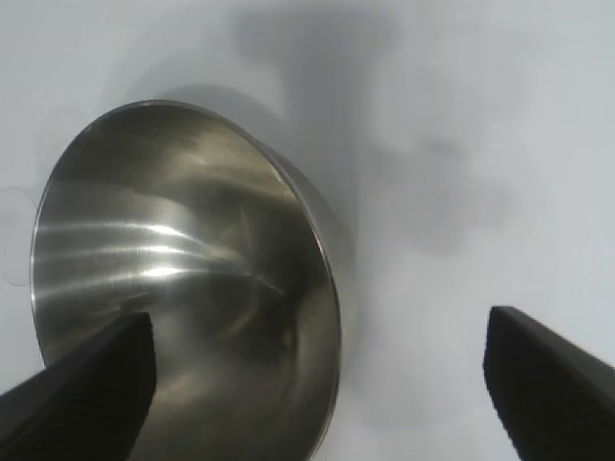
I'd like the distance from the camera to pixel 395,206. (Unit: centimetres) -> Somewhere near 27.1 centimetres.
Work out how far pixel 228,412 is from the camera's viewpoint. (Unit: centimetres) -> The camera is 28.3 centimetres from pixel 228,412.
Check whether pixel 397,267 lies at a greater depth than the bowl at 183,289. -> no
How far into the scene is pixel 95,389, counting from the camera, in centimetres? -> Roughly 9.2 centimetres from the viewpoint.
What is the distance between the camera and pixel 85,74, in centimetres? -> It's roughly 36.9 centimetres from the lens.
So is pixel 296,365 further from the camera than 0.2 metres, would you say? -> yes
